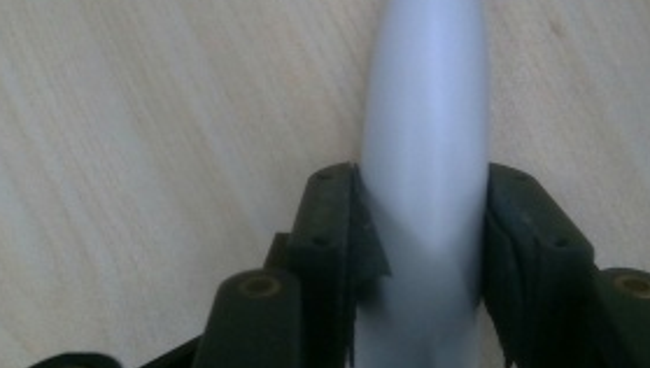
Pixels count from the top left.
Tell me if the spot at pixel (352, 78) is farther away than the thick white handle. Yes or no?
yes
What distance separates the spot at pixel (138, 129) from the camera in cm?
11.9
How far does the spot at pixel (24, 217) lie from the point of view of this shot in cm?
12.3
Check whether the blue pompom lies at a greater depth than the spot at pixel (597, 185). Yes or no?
not in view
